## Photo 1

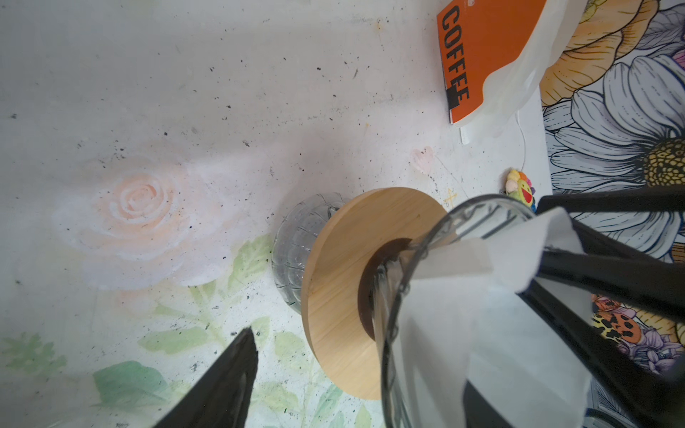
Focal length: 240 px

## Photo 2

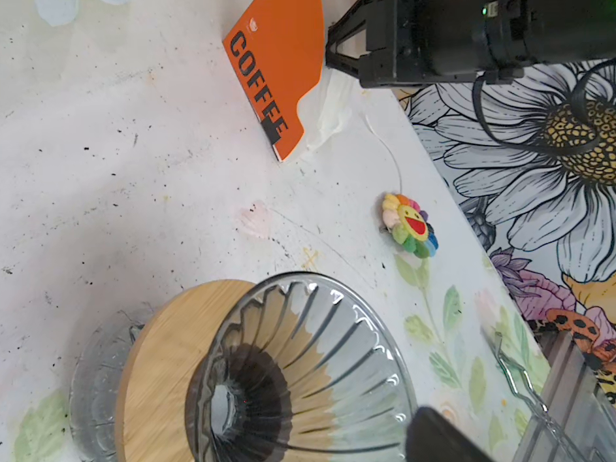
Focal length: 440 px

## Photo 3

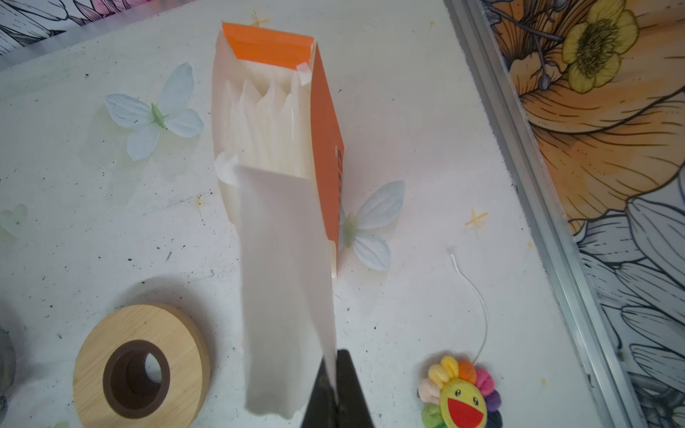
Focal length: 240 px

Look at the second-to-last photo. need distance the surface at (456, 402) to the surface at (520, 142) Approximately 0.301 m.
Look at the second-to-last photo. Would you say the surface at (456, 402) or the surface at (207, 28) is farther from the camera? The surface at (456, 402).
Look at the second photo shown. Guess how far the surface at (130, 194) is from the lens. Around 0.316 m.
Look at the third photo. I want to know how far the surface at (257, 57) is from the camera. 0.129 m, roughly.
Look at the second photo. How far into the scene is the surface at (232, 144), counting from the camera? Estimated at 0.394 m.
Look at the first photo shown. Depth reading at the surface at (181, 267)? Roughly 0.192 m from the viewpoint.
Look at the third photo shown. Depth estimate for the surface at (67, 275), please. 0.253 m, roughly.
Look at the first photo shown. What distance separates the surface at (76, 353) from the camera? The surface at (76, 353) sits about 0.167 m away.
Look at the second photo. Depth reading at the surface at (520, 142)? Somewhere near 0.614 m.
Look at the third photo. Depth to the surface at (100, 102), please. Estimated at 0.271 m.
